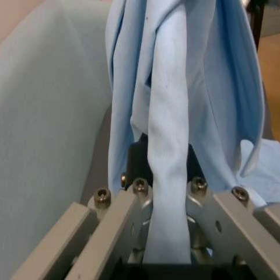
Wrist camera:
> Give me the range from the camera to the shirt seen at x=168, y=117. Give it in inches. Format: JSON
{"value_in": 3.8}
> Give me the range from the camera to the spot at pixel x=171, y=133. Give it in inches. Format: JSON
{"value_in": 3.8}
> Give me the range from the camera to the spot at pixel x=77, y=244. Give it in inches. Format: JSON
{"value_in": 2.8}
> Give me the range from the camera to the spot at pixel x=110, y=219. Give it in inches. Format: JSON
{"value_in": 2.9}
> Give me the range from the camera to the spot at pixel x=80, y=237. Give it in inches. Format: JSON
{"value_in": 2.9}
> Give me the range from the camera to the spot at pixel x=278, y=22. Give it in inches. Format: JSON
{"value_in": 54.2}
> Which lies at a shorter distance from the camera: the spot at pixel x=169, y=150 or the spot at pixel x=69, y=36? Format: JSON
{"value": "spot at pixel x=169, y=150"}
